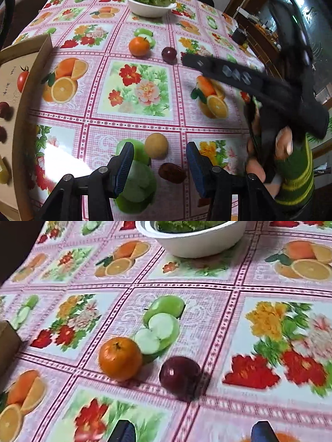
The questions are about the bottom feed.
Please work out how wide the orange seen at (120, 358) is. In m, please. 0.035m
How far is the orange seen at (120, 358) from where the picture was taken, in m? 0.199m
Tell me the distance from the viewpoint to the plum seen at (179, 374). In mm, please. 183mm
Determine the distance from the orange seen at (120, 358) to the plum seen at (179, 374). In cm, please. 4.9cm
